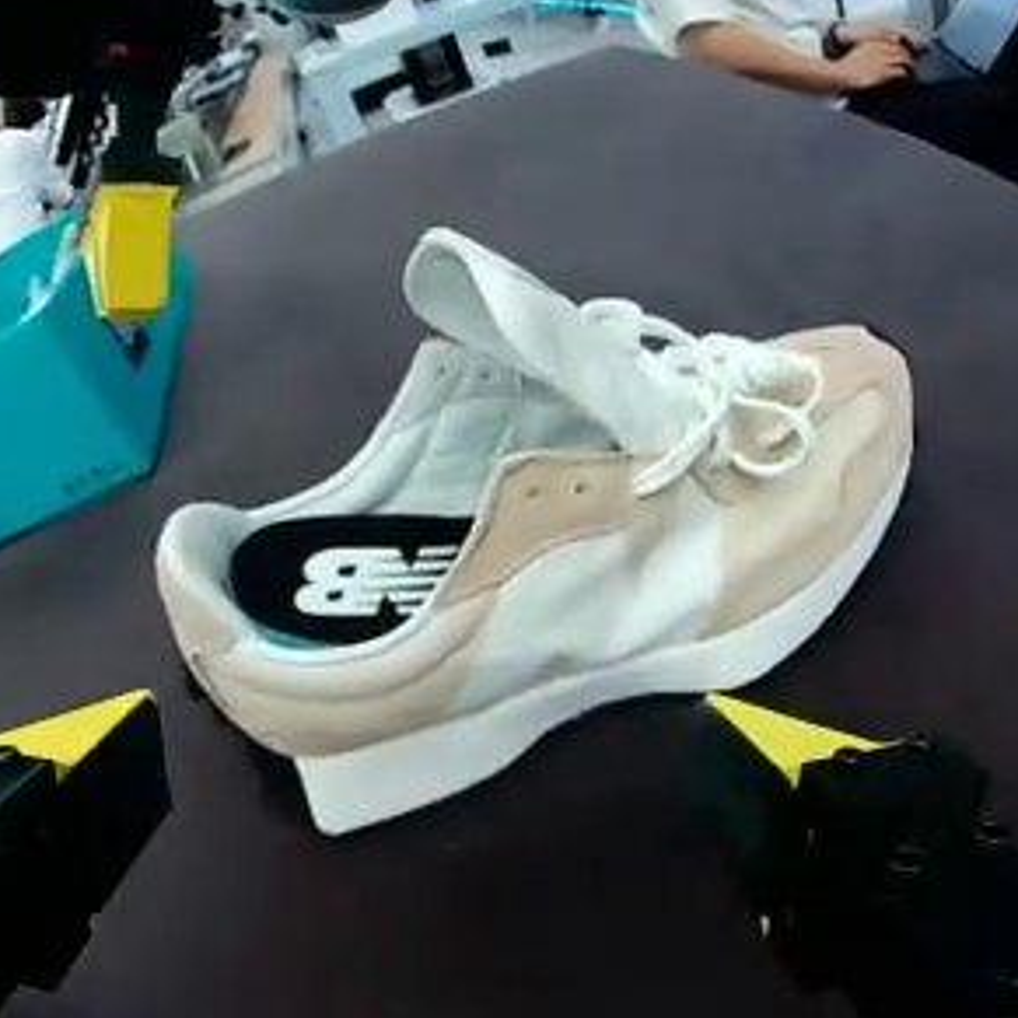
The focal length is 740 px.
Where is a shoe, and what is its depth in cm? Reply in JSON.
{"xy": [603, 505], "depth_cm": 19.4}
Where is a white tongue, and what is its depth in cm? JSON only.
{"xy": [571, 355], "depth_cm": 18.2}
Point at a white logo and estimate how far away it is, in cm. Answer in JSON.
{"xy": [348, 582], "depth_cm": 22.9}
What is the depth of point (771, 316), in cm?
37.9
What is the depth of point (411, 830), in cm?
23.4
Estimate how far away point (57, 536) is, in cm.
47.0
